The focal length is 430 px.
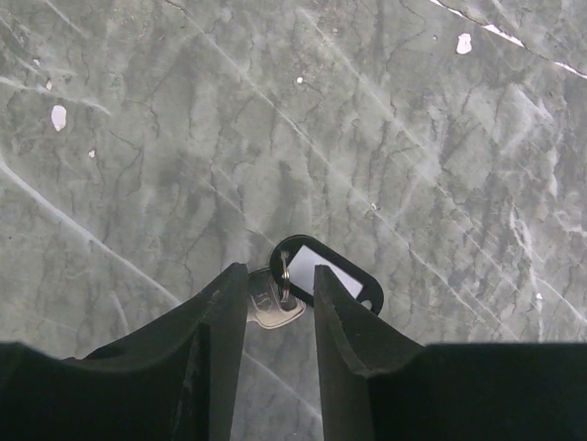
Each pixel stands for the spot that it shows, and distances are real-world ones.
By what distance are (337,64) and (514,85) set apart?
67 millimetres

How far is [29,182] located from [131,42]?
59mm

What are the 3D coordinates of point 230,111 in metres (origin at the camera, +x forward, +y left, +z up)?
(0.149, 0.022, 0.038)

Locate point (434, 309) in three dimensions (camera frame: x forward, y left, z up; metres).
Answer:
(0.172, -0.056, -0.036)

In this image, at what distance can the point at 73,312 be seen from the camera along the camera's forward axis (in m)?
0.156

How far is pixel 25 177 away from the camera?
145mm

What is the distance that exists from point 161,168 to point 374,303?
0.094 meters

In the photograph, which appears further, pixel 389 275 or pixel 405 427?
pixel 389 275

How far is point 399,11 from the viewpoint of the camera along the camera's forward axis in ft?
0.487

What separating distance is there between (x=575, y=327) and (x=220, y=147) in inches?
6.52

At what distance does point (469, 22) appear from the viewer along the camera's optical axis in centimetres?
15.2

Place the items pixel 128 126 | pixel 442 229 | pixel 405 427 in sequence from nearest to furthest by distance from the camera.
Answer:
pixel 405 427 < pixel 128 126 < pixel 442 229

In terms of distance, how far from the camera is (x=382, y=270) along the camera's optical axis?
166 millimetres

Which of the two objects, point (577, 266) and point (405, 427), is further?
point (577, 266)

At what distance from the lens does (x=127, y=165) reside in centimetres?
14.8

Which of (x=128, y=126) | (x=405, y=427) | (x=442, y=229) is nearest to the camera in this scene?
(x=405, y=427)

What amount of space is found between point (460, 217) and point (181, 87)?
0.113 m

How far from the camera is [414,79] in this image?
154 mm

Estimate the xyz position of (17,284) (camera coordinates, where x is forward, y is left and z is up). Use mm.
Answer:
(152, 99, -23)

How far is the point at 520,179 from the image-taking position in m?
0.166

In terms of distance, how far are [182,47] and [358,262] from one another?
0.099 m

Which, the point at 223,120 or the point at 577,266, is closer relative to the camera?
the point at 223,120

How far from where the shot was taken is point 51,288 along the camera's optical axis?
154mm
